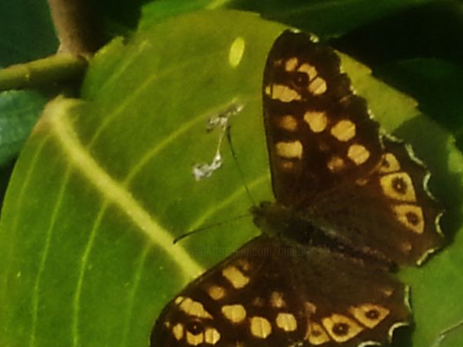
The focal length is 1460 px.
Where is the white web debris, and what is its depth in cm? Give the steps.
Location: (224, 132)
Edges: (201, 179), (233, 103)
Size in the image = sqrt((233 - 201)^2 + (179 - 103)^2) = 82 px
Physical size: about 1.1 cm
Depth = focal length * physical size / size in the image = 1460 * 1.1 / 82 = 19.6 cm
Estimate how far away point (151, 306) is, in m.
0.200
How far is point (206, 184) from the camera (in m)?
0.200
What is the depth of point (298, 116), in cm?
20.3
